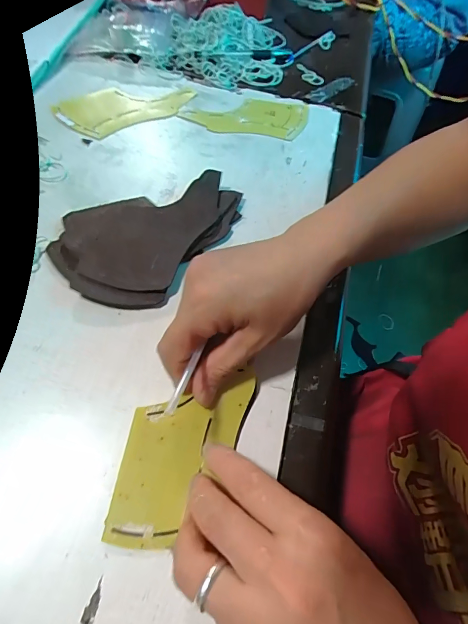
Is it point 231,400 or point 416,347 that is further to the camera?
point 416,347

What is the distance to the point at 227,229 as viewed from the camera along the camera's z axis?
1.063 ft

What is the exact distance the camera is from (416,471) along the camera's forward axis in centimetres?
25.5

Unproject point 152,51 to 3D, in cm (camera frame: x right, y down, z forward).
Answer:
(-10.1, -32.2, 44.5)

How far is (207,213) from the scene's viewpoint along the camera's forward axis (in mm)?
323

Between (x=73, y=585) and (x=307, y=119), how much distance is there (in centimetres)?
47.6

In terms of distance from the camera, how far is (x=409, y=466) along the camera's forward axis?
25.9 cm

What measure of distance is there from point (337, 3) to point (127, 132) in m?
0.49

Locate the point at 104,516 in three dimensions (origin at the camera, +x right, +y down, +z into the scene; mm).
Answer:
(-77, 122, 214)

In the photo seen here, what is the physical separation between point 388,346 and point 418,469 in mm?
989

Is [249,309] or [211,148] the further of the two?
[211,148]

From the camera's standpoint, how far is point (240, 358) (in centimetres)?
22.6

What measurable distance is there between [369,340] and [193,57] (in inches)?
37.92

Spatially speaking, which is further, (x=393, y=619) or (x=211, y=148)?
(x=211, y=148)

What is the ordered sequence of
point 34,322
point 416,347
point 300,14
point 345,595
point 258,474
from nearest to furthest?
1. point 345,595
2. point 258,474
3. point 34,322
4. point 300,14
5. point 416,347

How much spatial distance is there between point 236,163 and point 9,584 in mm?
375

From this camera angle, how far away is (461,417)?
0.18 meters

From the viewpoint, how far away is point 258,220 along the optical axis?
1.107 ft

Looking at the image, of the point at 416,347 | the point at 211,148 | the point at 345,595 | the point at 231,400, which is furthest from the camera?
the point at 416,347

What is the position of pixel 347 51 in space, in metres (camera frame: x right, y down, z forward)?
(0.174, -0.401, 0.552)

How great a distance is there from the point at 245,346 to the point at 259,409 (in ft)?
0.18

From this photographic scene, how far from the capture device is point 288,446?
0.818 feet

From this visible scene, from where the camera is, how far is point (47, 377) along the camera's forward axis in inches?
10.07
